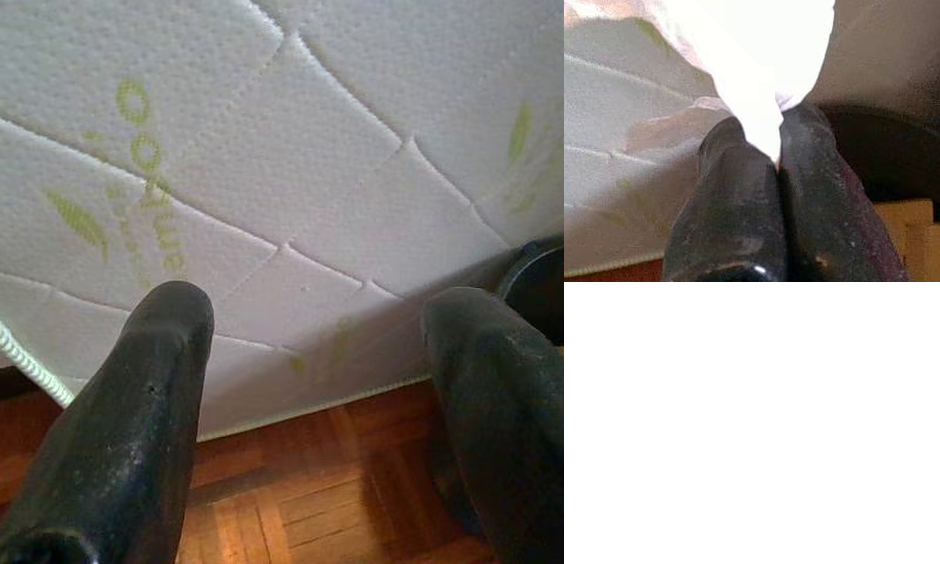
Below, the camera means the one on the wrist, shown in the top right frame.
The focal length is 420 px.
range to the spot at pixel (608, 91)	34.4 centimetres
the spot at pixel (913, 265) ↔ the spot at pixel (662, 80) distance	31.0 centimetres
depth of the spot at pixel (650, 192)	48.6 centimetres
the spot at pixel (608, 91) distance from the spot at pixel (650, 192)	17.4 centimetres
